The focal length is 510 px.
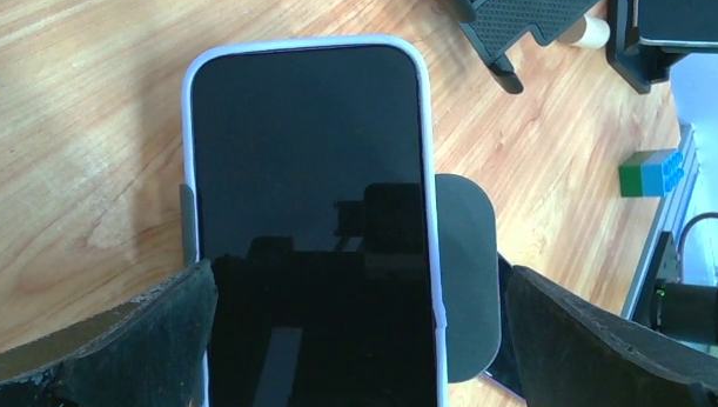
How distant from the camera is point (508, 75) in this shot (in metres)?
0.26

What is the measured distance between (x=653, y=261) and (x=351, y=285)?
0.53 metres

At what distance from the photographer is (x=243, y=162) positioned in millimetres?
150

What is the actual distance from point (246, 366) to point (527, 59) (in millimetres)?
292

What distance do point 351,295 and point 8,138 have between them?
0.10 m

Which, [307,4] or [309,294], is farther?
[307,4]

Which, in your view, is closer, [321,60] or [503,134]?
[321,60]

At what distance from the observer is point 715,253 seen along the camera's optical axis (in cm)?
82.7

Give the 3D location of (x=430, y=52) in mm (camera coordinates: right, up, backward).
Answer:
(38, 80, -272)

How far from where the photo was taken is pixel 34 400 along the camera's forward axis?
0.215 feet

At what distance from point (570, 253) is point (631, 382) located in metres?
0.35

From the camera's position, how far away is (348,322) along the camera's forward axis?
150 millimetres

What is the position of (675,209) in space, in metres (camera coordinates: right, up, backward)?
(0.409, -0.008, -0.647)

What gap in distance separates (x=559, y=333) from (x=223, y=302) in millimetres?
93

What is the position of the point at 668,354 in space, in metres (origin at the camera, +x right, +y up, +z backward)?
(0.052, -0.025, -0.083)

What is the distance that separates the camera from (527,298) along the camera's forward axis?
130mm

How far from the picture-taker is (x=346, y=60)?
5.89 inches

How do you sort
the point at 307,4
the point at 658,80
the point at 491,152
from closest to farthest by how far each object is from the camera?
the point at 307,4
the point at 491,152
the point at 658,80

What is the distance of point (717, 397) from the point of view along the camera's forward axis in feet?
0.20

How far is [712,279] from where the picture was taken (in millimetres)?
821

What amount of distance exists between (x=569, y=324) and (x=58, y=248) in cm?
13.7

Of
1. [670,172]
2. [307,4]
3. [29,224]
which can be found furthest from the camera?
[670,172]

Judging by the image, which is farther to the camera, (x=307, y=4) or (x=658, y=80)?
(x=658, y=80)
